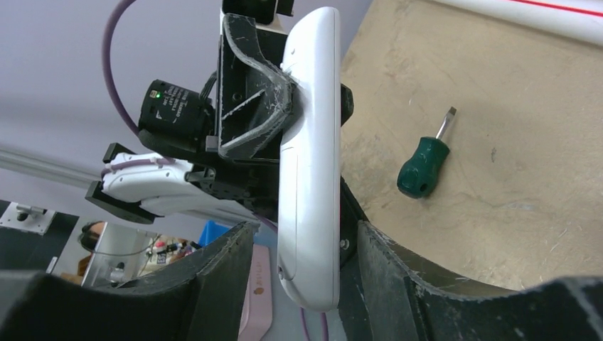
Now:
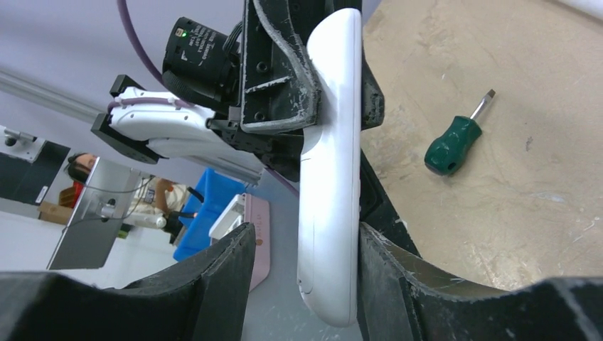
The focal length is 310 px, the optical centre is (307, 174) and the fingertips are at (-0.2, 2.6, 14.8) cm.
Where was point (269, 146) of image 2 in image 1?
[247, 192]
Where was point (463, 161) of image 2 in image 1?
[436, 181]
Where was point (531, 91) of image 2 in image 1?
[488, 103]
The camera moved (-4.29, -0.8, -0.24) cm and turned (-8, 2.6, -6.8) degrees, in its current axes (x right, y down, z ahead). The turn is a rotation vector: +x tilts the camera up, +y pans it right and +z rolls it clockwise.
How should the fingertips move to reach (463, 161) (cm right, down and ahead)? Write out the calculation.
In image 1: (436, 181)
Lens distortion: small
Corrected for the turn = (436, 181) rotated by (8, -2.6, 6.8) degrees = (421, 152)
Parallax in x = 421 − 463 = -42 px
Pixels from centre = 421 − 307 = 114 px
Depth = (focal length × move right − pixels from centre × move ahead) / parallax = (310 × (-4.29) − 114 × (-0.24)) / (-42) = (-1329.9 − (-27.36)) / (-42) = -1302.54 / (-42) = 31.0 cm
Right of the camera ≈ 15.8 cm
Down from the camera ≈ -1.3 cm
From the fingertips = (right, down, depth) − fingertips = (15.8, -1.3, 31.0) − (-0.2, 2.6, 14.8) = (16.0, -3.9, 16.2) cm
Between the fingers? no
